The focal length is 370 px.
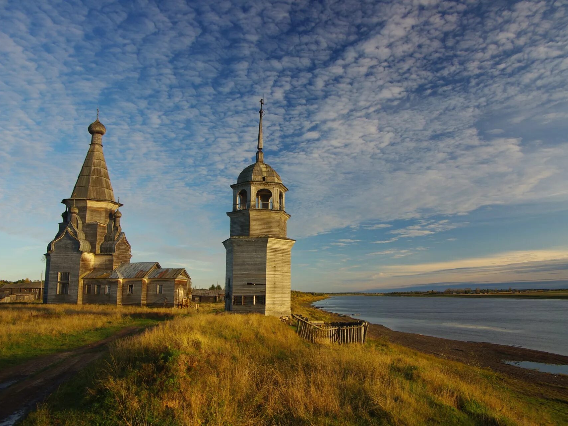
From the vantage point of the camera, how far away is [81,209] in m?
41.4

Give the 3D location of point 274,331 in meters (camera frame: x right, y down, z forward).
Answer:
(-0.43, 5.51, 17.15)

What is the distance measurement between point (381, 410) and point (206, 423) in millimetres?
3720

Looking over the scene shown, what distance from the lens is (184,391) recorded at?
26.5 ft

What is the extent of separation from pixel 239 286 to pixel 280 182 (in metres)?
7.22

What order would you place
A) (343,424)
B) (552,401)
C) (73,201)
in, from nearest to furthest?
1. (343,424)
2. (552,401)
3. (73,201)

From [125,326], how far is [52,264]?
20.9 m

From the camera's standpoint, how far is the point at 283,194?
25.2m

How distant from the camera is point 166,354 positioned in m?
9.10

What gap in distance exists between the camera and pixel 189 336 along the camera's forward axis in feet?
37.7

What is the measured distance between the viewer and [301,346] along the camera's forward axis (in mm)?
14980

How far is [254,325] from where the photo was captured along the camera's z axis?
677 inches

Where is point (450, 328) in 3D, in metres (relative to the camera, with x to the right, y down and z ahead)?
(21.30, 14.71, 46.28)

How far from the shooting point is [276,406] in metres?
7.91

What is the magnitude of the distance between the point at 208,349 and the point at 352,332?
11771mm

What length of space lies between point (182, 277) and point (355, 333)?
23112 millimetres

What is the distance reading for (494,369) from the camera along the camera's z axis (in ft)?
70.9

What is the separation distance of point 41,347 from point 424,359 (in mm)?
18978

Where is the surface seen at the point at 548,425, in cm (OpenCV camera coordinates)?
(806, 649, 1095)

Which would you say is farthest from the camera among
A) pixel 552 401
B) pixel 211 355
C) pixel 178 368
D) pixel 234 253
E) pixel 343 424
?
pixel 234 253

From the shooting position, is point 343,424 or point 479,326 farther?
point 479,326

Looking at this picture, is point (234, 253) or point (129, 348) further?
point (234, 253)
